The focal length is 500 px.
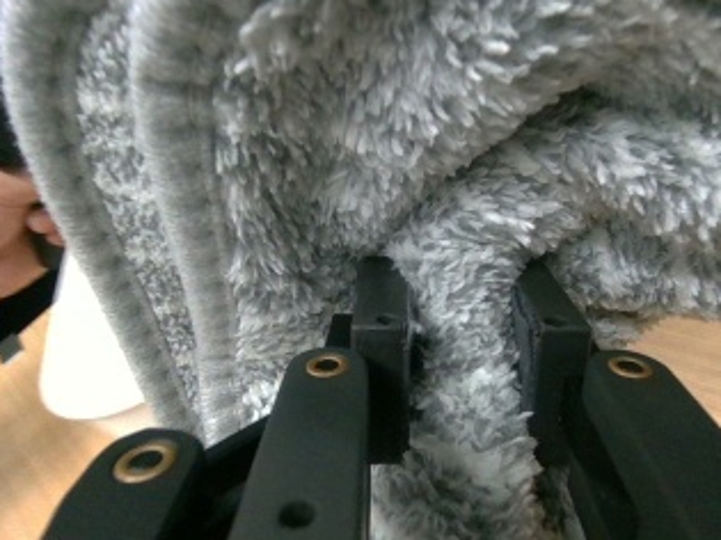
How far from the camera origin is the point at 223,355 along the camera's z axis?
0.111 m

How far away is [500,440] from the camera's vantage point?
0.261 ft

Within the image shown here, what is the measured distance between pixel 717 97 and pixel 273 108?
67 millimetres

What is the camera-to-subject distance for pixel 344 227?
93 millimetres

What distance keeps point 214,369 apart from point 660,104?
0.102 meters

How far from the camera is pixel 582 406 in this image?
7.0 cm

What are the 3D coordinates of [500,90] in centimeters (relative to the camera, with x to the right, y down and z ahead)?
(2.1, -2.7, 7.3)

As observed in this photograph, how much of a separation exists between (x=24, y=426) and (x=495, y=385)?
450 millimetres

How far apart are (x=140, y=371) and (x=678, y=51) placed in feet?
0.427

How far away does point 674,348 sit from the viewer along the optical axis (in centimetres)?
21.9

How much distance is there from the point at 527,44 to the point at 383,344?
4.9 centimetres

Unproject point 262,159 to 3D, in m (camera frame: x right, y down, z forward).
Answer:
(-0.016, -0.018, 0.084)

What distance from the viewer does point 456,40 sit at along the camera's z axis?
71 millimetres

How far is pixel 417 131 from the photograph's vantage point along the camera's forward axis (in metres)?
0.079

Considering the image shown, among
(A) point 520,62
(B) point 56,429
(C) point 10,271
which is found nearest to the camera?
(A) point 520,62

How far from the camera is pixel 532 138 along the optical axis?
0.272 ft

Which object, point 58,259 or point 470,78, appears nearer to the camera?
point 470,78

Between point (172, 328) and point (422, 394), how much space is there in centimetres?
6.8

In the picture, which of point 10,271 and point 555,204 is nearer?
point 555,204

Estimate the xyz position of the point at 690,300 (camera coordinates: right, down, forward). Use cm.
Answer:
(6.0, 0.6, 8.6)

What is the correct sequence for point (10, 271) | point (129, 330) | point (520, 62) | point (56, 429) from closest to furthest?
point (520, 62) → point (129, 330) → point (10, 271) → point (56, 429)

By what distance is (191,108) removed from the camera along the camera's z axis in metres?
0.081

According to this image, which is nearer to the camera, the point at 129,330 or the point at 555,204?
the point at 555,204
